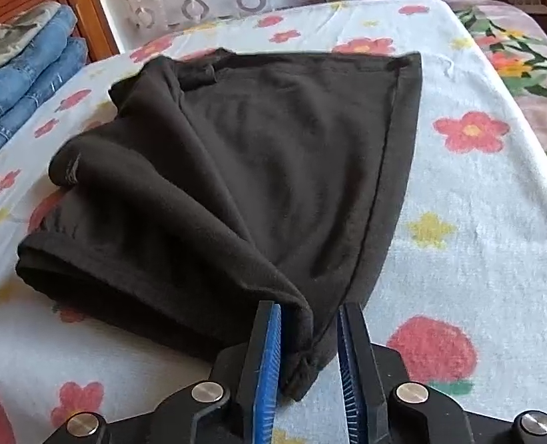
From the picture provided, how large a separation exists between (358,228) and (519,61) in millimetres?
928

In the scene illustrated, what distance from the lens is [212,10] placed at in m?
2.122

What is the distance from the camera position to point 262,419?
2.95 inches

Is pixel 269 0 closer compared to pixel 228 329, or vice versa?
pixel 228 329

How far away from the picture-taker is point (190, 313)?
143 millimetres

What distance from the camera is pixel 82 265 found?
0.155 metres

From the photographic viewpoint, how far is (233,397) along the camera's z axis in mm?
80

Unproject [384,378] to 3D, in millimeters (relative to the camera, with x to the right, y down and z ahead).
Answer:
(23, 33, 84)

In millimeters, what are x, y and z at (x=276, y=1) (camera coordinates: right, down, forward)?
(-5, -1159, 2032)

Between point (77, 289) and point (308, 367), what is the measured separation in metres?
0.103

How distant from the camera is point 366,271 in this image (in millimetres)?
143

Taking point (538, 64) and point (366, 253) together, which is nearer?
point (366, 253)

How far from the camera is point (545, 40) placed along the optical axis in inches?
38.63

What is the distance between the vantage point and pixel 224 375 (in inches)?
3.48

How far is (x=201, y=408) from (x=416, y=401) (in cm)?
4.0

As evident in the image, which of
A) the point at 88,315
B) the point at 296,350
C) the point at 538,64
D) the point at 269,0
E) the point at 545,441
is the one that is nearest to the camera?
the point at 545,441

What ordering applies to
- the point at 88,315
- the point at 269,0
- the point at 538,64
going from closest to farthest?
the point at 88,315, the point at 538,64, the point at 269,0

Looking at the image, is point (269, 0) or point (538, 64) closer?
point (538, 64)

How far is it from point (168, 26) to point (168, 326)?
8.040 feet

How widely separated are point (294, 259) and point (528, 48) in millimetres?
1149

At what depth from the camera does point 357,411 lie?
2.92 inches

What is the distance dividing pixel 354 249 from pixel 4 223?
196mm

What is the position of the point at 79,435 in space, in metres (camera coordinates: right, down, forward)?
(-0.037, 0.040, 0.066)
